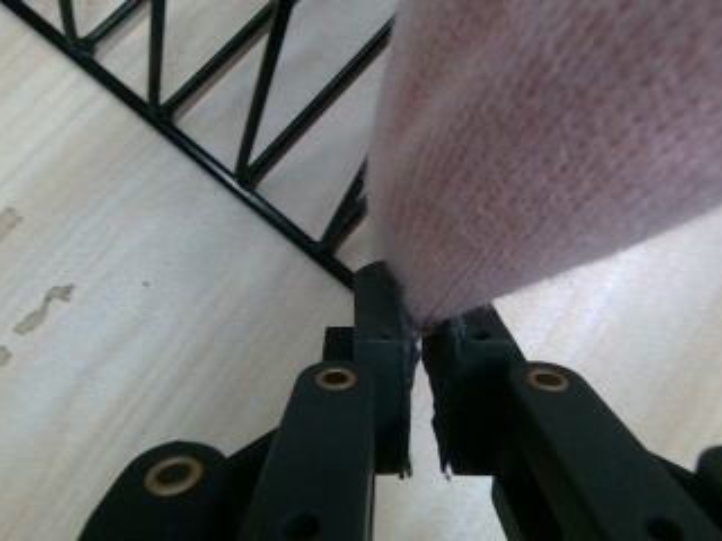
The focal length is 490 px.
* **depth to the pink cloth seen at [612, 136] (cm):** 5.1
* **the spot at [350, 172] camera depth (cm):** 15.2
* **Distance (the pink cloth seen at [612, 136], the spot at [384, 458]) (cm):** 5.9
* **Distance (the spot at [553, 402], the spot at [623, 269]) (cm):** 10.6
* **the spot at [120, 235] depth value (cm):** 14.2
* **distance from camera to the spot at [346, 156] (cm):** 15.3
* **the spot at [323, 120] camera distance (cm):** 15.4
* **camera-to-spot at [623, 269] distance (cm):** 15.4
